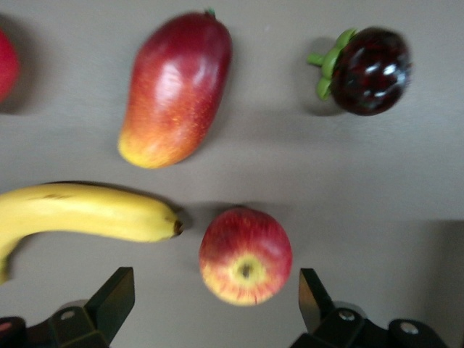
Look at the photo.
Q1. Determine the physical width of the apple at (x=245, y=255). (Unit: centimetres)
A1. 7.2 centimetres

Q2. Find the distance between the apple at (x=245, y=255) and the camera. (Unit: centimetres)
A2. 20.4 centimetres

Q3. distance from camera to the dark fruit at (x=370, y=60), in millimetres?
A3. 190 millimetres

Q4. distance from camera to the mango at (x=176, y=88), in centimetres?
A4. 18.6 centimetres

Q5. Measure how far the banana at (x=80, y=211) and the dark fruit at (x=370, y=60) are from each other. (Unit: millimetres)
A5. 243 millimetres

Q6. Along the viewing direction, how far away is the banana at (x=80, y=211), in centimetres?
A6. 22.3 centimetres

